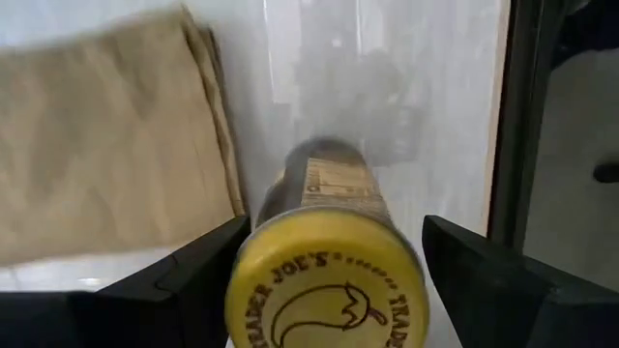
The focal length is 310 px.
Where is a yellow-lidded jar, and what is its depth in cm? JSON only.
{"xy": [329, 291], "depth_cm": 6.9}
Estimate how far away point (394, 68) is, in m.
0.160
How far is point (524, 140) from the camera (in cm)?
17.3
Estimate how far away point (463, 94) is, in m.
0.164
